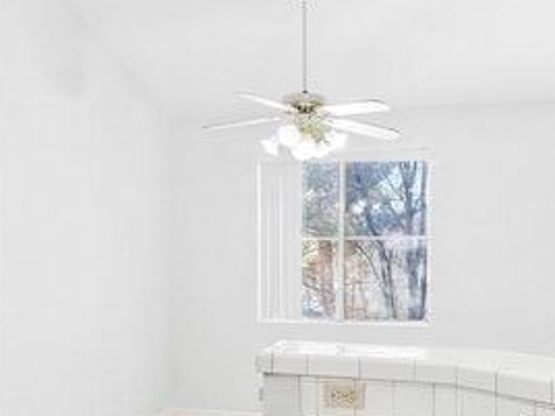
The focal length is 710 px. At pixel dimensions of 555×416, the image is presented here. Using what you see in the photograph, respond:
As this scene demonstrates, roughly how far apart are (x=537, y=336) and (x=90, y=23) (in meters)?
3.92

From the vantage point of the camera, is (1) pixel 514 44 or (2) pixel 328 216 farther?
(2) pixel 328 216

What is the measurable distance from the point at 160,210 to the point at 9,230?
2.23 m

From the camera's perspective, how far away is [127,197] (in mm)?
5197

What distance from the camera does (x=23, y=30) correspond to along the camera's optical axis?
3.87m

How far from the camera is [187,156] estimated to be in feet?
20.0

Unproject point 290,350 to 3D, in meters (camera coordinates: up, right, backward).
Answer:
(-0.44, 0.04, -2.12)

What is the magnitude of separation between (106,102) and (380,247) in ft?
7.95

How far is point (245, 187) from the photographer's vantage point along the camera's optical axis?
5946 mm

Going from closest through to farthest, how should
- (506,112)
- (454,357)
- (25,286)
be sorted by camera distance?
(454,357), (25,286), (506,112)

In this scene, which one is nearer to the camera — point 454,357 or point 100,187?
point 454,357

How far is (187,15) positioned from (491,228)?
2.81 meters

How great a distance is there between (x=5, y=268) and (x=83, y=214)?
0.94m

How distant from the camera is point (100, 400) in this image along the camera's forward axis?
15.2 feet

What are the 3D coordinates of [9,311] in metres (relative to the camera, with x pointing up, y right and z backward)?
(-0.55, -1.40, -3.63)

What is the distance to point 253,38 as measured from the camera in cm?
462

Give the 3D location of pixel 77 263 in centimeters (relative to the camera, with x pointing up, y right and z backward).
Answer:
(-36, -126, -440)

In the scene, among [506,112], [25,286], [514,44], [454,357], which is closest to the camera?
[454,357]

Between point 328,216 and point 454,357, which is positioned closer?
point 454,357

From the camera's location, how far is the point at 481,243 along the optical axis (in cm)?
552

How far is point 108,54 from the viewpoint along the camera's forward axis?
4.95m

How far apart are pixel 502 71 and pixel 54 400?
3.68 metres

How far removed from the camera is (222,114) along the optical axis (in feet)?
19.5
